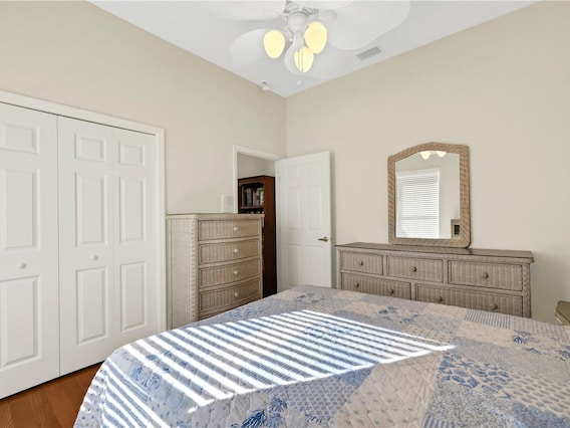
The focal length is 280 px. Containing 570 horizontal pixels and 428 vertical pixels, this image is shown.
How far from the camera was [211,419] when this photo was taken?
750 millimetres

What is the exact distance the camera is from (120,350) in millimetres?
1143

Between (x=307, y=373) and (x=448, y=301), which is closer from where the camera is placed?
(x=307, y=373)

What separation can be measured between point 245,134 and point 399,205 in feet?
6.52

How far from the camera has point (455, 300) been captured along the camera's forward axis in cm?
231

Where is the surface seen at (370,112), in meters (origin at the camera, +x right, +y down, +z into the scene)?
(0.98, -1.17, 3.21)

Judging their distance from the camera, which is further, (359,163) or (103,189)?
(359,163)

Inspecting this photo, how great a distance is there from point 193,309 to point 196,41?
249 cm

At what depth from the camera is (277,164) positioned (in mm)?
3910

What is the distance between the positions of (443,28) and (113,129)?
3.07m

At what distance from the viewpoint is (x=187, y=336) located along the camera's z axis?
1.21m

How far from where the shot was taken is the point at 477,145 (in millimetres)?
2574

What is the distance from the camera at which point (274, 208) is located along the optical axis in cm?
416

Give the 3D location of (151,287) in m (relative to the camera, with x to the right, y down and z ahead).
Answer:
(-1.23, 0.68, 2.61)

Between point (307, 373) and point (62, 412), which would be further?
point (62, 412)

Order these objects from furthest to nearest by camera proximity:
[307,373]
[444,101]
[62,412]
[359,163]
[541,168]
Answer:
[359,163]
[444,101]
[541,168]
[62,412]
[307,373]

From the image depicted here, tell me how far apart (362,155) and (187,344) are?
9.10 ft

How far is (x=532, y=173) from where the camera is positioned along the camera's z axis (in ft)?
7.62

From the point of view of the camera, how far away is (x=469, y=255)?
2.24m

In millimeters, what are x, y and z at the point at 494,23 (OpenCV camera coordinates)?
(1867, -1695, 2488)

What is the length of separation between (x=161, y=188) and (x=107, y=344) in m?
1.37

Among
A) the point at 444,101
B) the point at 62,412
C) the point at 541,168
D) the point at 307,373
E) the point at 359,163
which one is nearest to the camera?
the point at 307,373

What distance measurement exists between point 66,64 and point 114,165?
78 cm
